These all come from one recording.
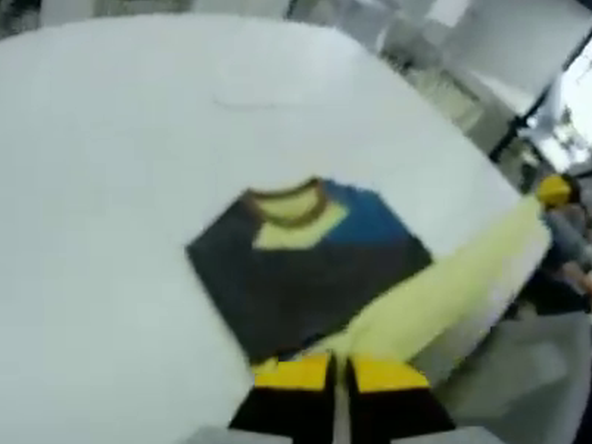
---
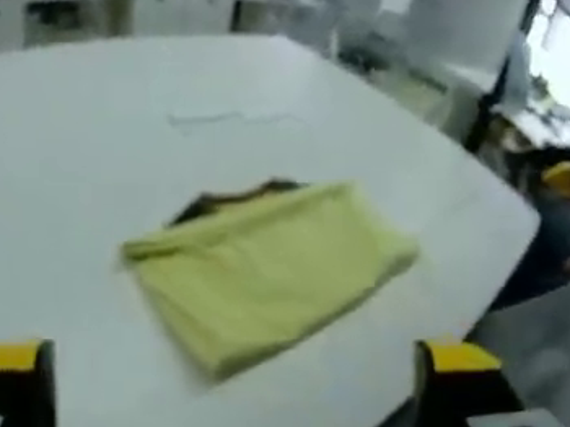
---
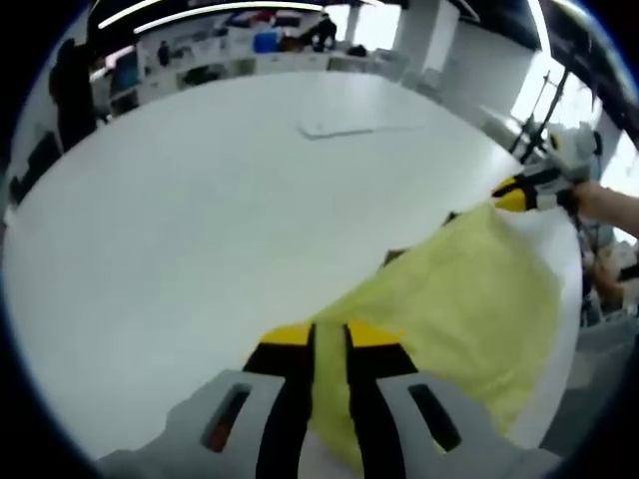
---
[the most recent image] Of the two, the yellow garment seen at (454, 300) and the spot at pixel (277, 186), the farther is the spot at pixel (277, 186).
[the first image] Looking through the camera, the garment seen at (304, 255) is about 39.6 cm away.
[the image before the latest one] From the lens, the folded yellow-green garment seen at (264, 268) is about 40.1 cm away.
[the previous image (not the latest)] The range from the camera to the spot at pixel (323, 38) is 250.7 cm.
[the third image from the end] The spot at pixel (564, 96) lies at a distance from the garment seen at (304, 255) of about 110.7 cm.
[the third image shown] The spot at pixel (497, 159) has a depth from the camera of 43.7 cm.
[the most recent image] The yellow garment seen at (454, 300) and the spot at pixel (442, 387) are 13.2 cm apart.
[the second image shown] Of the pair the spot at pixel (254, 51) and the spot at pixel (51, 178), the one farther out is the spot at pixel (254, 51).
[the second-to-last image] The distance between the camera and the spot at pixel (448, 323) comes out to 41.6 cm.
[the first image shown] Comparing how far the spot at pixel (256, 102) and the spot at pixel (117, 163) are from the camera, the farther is the spot at pixel (256, 102).
